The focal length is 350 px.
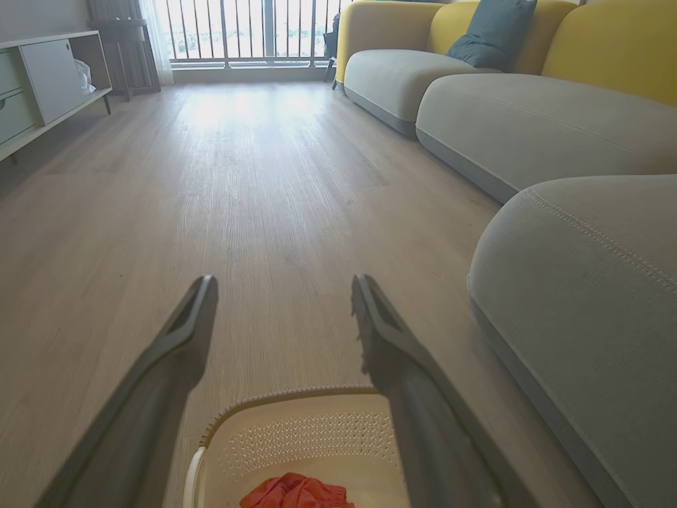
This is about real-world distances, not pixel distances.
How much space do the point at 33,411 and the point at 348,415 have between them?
550 millimetres

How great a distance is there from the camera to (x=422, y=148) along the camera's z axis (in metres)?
1.707

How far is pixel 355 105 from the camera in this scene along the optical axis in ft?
7.902

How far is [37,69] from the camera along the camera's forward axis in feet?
3.856

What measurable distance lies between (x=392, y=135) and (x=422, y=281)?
1.191 m

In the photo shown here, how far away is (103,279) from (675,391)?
3.416ft

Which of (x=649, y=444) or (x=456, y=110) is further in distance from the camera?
(x=456, y=110)

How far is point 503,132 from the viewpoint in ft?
3.772

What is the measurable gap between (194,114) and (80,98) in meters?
0.659

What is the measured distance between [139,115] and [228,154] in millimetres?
996

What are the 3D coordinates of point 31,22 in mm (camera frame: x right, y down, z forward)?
(-1698, -1293, 1619)

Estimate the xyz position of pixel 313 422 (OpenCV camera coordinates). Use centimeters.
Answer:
(-3.5, 23.3, 48.4)

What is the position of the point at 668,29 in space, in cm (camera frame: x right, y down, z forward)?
(104.6, -70.8, 111.8)

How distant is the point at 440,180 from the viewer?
142.2cm

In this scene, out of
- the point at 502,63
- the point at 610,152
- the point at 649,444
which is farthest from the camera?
the point at 502,63

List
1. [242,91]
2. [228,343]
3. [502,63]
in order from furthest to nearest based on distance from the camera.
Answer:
[242,91] → [502,63] → [228,343]

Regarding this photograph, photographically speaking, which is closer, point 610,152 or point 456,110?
point 610,152

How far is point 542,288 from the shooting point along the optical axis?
21.57 inches

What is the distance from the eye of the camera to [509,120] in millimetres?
1123

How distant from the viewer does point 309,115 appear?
2.158 meters

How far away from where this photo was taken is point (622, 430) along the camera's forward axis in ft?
1.428

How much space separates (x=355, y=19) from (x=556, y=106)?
1814mm

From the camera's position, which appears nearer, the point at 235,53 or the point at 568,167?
the point at 568,167
